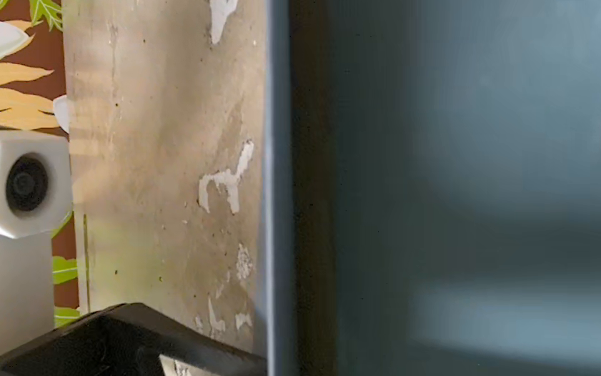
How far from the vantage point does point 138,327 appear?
178mm

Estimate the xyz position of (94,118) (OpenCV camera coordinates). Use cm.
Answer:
(-21.5, -6.8, 48.0)

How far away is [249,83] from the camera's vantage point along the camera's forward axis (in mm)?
183

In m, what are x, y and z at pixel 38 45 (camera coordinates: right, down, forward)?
(-0.418, -0.212, 0.731)

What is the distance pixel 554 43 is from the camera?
0.076 m

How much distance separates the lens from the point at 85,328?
0.567 feet

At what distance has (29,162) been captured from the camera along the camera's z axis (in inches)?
6.09

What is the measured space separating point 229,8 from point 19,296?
0.435 feet

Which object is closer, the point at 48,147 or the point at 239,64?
the point at 48,147

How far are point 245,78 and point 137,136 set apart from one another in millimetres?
171

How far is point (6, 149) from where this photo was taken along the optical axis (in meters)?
0.143

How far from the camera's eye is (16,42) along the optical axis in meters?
0.713

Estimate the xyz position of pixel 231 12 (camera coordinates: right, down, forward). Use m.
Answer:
(-0.029, -0.064, 0.196)

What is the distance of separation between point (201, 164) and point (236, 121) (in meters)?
0.042

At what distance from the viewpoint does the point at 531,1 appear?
79mm

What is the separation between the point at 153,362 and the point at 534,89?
0.162m

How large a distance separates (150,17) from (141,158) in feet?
0.275

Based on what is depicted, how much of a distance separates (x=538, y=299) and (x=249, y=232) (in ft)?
0.383

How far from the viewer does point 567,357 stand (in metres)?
0.083
